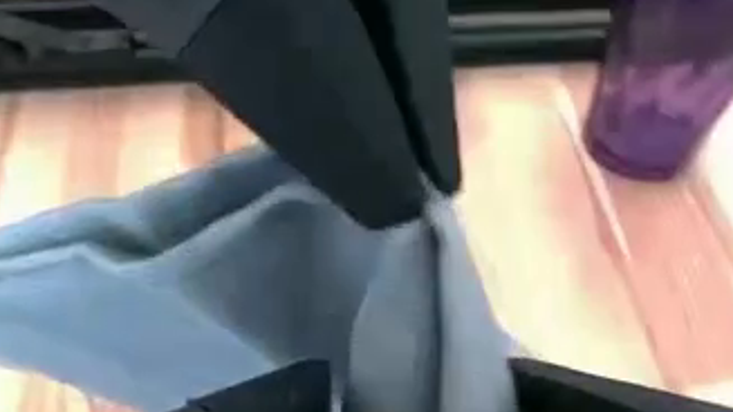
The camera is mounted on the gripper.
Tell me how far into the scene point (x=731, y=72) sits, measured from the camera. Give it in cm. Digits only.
35.1

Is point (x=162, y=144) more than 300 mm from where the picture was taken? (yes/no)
Yes

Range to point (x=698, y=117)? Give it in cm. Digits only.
37.2

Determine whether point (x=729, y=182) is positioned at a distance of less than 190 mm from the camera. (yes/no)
No

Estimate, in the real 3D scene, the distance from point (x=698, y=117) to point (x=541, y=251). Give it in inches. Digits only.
4.1

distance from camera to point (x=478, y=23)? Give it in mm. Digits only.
472

